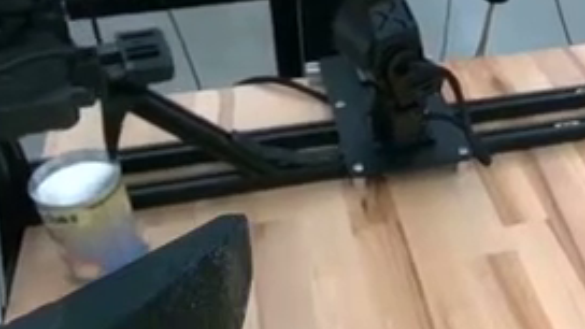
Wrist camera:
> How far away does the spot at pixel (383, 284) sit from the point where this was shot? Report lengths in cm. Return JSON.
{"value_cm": 60.4}
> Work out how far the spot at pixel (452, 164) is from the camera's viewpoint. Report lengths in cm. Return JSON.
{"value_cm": 69.6}
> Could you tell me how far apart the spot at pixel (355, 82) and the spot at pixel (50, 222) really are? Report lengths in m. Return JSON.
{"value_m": 0.351}
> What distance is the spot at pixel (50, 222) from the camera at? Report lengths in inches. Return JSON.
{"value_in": 23.7}
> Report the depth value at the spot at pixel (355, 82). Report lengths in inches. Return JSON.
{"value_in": 31.3}
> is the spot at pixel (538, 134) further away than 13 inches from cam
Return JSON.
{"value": true}
